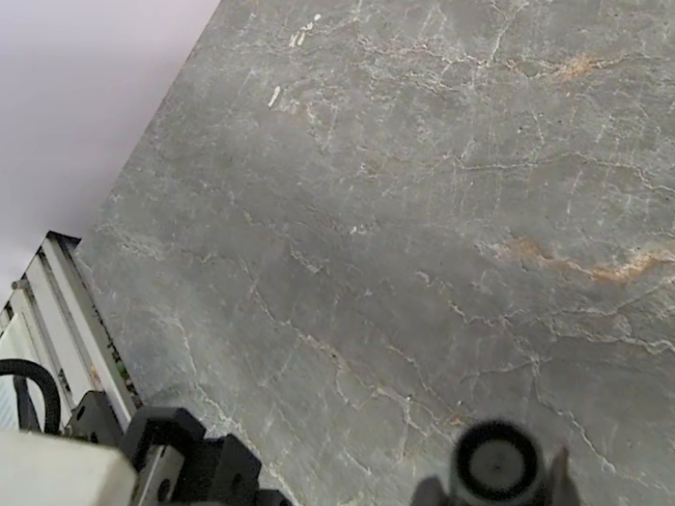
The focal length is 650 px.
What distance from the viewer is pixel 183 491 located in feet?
0.706

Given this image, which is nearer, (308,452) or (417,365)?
(417,365)

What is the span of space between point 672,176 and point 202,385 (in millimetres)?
347

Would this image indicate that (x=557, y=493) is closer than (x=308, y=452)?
Yes

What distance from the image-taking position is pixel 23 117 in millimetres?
672

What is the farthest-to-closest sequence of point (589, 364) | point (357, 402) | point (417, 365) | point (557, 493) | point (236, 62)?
point (236, 62) > point (357, 402) > point (417, 365) > point (589, 364) > point (557, 493)

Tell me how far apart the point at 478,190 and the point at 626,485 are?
161mm

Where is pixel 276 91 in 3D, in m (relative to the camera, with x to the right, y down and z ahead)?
(-0.045, -0.124, 0.536)

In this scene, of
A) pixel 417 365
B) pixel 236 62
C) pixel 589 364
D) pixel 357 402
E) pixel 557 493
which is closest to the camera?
pixel 557 493

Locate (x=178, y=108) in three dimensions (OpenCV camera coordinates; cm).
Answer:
(-14.1, -13.0, 64.2)

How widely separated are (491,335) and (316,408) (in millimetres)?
126

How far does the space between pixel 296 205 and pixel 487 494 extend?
0.397 m

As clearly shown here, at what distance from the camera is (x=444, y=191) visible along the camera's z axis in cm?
38.1

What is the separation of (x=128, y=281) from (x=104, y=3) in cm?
24.6

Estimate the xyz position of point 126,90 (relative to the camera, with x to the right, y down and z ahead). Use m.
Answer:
(-0.202, -0.156, 0.696)

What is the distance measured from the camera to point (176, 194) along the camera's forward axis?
1.971 feet

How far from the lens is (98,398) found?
57.6 centimetres

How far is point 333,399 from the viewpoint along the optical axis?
1.334 feet

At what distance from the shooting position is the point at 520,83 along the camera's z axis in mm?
358

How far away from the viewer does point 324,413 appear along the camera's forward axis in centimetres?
40.8

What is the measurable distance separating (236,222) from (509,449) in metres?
0.449

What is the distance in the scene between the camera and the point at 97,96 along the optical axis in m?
0.688

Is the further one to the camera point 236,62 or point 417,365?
point 236,62
